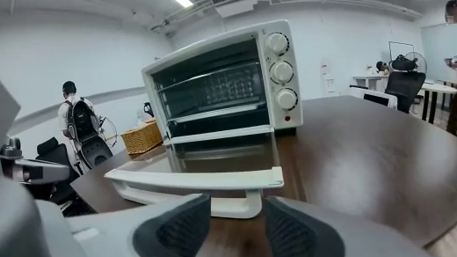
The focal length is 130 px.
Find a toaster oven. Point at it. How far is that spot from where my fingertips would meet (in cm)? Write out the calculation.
Where the fingertips would meet: pixel (230, 193), depth ≈ 10.7 cm
Toaster oven: pixel (230, 84), depth ≈ 52.8 cm
Ahead = object depth − fingertip depth = 52.8 − 10.7 = 42.1 cm
Right of the fingertips ≈ -2.5 cm
Down from the fingertips ≈ -24.3 cm
Straight-line distance = √(ahead² + right² + down²) = √(42.1² + (-2.5)² + (-24.3)²) = 48.7 cm
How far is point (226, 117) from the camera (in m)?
0.363
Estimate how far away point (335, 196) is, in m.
0.132
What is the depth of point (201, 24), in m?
3.180
